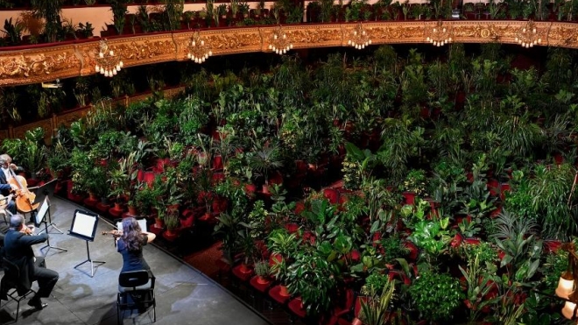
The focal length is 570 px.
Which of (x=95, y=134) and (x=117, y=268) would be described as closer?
(x=117, y=268)

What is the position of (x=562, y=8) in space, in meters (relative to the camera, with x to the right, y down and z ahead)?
(9.15, -5.16, 19.30)

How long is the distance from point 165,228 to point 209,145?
3281mm

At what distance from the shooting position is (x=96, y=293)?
7268 millimetres

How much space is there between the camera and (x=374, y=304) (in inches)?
258

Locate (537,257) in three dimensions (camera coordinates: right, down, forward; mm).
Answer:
(3356, 1280, 7756)

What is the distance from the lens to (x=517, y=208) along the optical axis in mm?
9090

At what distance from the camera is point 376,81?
58.1 feet

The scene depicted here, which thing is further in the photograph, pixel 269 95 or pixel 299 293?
pixel 269 95

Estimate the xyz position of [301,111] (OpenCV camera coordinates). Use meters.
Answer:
(0.30, -1.21, 13.52)

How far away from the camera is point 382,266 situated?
24.4 ft

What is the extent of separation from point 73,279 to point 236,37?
482 inches

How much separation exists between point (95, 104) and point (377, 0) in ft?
43.2

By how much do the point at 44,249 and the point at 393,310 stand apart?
5.14 metres

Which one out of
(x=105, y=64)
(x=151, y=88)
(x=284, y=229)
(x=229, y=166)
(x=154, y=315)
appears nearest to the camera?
(x=154, y=315)

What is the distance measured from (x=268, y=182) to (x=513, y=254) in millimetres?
5103

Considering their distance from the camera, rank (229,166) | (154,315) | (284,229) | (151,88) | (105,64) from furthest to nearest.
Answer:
(151,88), (105,64), (229,166), (284,229), (154,315)

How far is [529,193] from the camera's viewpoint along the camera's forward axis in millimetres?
9201

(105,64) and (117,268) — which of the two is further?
(105,64)

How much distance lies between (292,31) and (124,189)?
11.5 metres

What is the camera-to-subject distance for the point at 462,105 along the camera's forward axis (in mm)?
16137

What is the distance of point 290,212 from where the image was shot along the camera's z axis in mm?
9231

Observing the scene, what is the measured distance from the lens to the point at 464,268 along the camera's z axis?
26.0 ft
